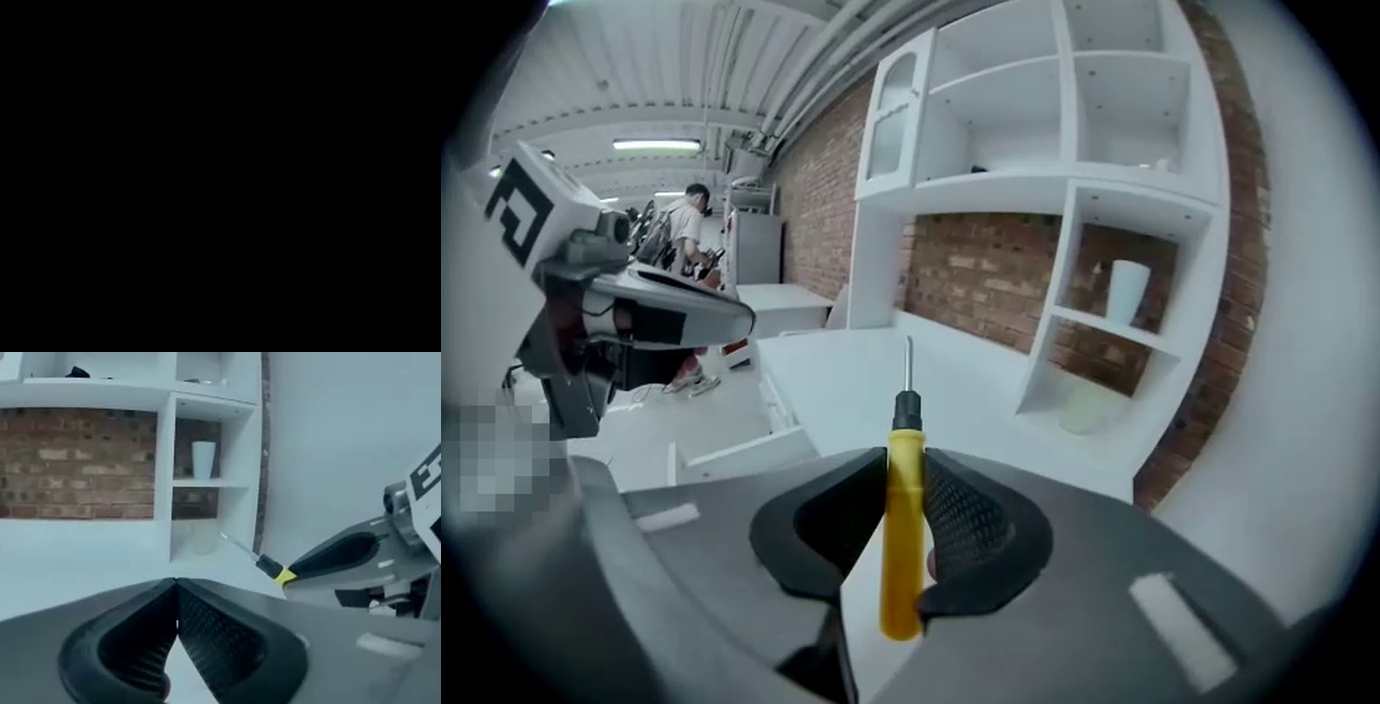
quick q: the screwdriver seen at (286, 575) under 40cm from the cam? yes
Say how much deeper the surface at (340, 431) sits than the surface at (148, 372). 11.1cm
Which sits further from the lens, the surface at (201, 512) or the surface at (11, 386)? the surface at (201, 512)
I need the actual distance from the surface at (216, 593) to the screwdriver seen at (286, 575), not the on-screen one. 13.2cm
Determine whether the surface at (169, 391) or the surface at (216, 593) is closer to the camera. the surface at (216, 593)
At what distance from the camera does the surface at (294, 572) appear? 22.5cm
Say how far the surface at (340, 431) is from the surface at (148, 372). 81.0cm
